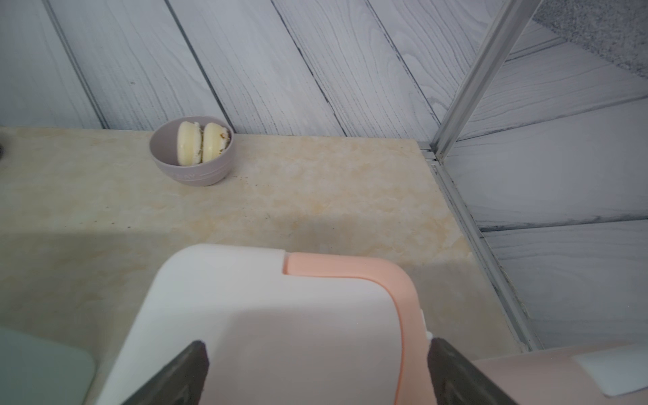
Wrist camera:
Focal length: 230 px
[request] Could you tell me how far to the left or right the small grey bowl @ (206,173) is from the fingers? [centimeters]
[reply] From here, 16.2 cm to the left.
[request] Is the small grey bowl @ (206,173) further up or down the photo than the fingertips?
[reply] In the photo, the small grey bowl @ (206,173) appears further up.
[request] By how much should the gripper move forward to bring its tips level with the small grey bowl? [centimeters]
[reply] Around 24.2 cm forward.
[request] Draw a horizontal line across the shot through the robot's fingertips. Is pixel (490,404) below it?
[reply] Yes.
